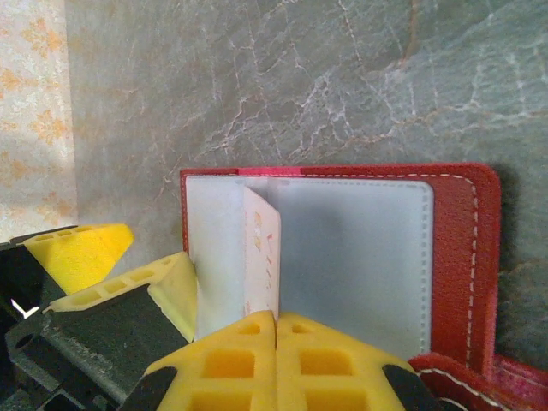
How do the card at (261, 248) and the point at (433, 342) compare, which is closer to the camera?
The point at (433, 342)

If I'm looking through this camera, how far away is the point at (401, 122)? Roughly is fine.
9 cm

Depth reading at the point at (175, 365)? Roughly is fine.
6 cm

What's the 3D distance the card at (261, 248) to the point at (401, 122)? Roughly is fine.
6 cm

